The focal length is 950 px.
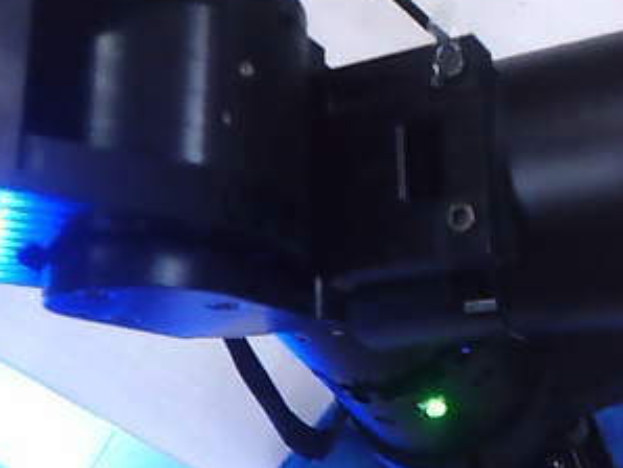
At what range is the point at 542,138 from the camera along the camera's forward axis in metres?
0.17

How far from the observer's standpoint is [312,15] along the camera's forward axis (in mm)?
400

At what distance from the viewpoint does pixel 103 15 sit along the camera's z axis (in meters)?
0.15

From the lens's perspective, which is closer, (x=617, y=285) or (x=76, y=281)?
(x=76, y=281)

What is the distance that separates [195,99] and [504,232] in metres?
0.07

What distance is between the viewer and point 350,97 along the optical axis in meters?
0.19

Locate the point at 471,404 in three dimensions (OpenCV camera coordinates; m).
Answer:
(0.041, 0.044, 0.249)

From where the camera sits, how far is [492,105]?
17.8 cm

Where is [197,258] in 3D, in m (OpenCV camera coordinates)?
(-0.018, 0.004, 0.151)

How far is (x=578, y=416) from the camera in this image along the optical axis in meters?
0.27

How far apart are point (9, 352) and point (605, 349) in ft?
0.69

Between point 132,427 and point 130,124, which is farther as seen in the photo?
point 132,427

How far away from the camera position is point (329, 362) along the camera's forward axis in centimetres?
22.7

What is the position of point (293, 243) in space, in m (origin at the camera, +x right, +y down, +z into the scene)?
(-0.003, 0.002, 0.161)

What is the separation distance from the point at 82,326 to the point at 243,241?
220 mm

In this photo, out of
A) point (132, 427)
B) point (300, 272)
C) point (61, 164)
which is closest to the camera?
point (61, 164)

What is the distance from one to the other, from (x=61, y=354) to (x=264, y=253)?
0.21m

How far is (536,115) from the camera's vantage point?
175 mm

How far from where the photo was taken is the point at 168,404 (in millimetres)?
356

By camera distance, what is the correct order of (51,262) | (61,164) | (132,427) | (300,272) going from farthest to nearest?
(132,427)
(300,272)
(51,262)
(61,164)

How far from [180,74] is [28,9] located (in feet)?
0.08

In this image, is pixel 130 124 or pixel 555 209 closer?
pixel 130 124
